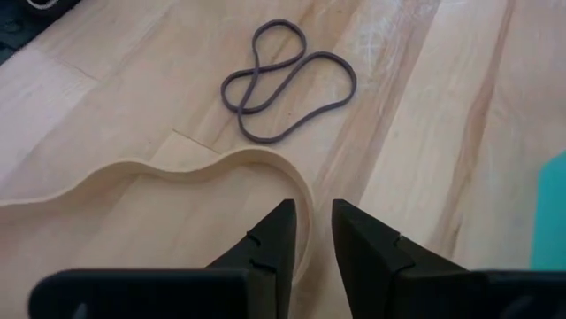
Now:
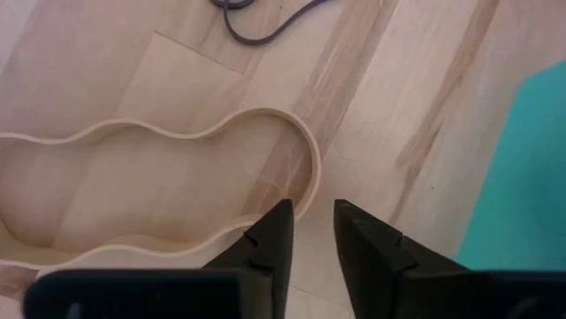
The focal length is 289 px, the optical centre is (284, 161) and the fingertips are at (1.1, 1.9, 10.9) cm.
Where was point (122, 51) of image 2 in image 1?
[137, 143]
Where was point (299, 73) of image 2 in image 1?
[308, 168]
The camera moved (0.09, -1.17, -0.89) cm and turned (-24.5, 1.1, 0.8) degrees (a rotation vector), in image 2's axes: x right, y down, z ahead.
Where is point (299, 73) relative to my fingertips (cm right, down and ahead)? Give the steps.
Match in image 1: (308, 168)
Lens distortion: small
Without the rotation = (308, 168) rotated by (24.5, -1.1, -0.8) degrees = (303, 37)
Shift in y = 37 - 73 = -36 px
Pixels from centre = 37 - 161 = -124 px
Depth = (focal length × move down - pixels from centre × move ahead) / shift = (289 × (-1.17) - (-124) × (-0.89)) / (-36) = (-338.13 - 110.36) / (-36) = -448.49 / (-36) = 12.5 cm
Right of the camera = (x - centre x) × depth / focal length = (299 - 284) × 12.5 / 289 = 0.6 cm
Down from the camera = (y - centre y) × depth / focal length = (73 - 161) × 12.5 / 289 = -3.8 cm
From the fingertips = (right, down, depth) - fingertips = (0.6, -3.8, 12.5) - (1.1, 1.9, 10.9) = (-0.5, -5.7, 1.6) cm
Is that point where the fingertips would close? no
